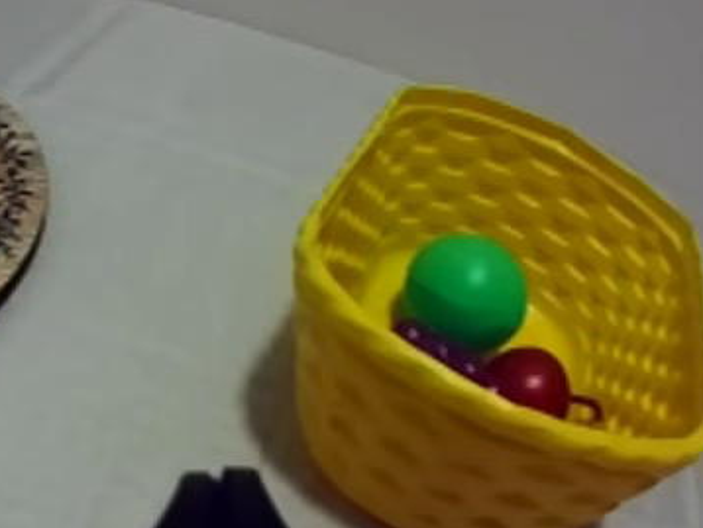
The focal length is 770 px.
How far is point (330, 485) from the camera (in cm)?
32.0
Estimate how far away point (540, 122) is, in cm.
37.7
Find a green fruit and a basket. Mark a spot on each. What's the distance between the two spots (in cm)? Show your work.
Green fruit: at (464, 295), depth ≈ 35.0 cm
Basket: at (486, 475), depth ≈ 25.5 cm
Offset in the image plane ≈ 6.9 cm
Depth offset = 35.0 − 25.5 = 9.5 cm
Total distance = √(offset in the image plane² + depth offset²) = √(6.9² + 9.5²) = 11.7 cm
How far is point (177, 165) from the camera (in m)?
0.455
